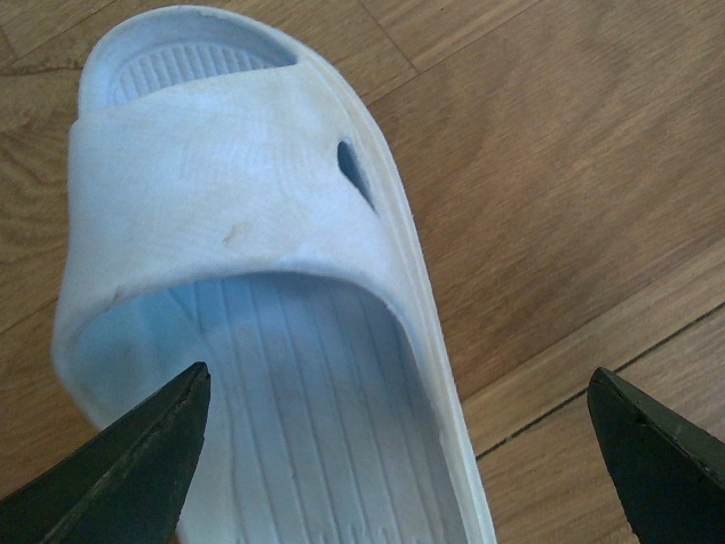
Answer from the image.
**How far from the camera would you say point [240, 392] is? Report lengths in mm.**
132

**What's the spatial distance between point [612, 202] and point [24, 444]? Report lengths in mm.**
211

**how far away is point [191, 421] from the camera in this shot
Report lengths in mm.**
88

